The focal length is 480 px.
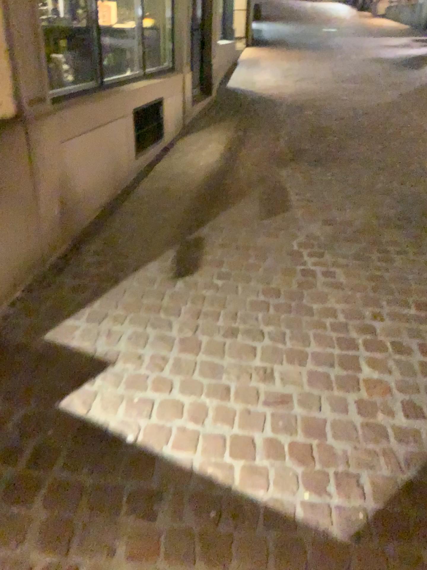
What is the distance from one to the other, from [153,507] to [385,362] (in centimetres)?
105

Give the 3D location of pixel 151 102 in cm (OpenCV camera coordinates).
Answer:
(-47, -134, 362)

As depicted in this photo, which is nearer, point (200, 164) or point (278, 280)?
point (278, 280)

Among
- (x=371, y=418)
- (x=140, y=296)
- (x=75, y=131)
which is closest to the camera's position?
(x=371, y=418)

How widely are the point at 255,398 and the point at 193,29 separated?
4318 mm

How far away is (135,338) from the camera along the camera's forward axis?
6.25 feet

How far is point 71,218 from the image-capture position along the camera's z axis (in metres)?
2.53

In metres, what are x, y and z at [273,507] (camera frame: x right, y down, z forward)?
(0.17, 0.63, 1.31)

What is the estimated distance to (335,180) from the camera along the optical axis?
3.55 m

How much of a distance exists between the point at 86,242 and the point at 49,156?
1.73 ft

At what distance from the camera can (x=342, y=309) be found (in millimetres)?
2133

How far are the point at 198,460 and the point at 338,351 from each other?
761 millimetres

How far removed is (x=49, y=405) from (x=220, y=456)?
23.5 inches

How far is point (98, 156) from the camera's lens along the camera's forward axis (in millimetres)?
2771

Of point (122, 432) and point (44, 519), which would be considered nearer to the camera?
point (44, 519)

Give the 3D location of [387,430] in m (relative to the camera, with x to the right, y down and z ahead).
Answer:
(0.58, 0.50, 1.57)

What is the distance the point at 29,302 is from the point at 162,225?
3.26 ft

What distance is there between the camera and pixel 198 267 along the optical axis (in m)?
2.40

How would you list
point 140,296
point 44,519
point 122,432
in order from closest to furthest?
point 44,519, point 122,432, point 140,296

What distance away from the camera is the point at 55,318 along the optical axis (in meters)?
1.99

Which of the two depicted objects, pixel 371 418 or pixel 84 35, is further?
pixel 84 35

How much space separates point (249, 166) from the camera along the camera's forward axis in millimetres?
3736

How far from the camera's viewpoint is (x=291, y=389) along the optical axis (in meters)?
1.70
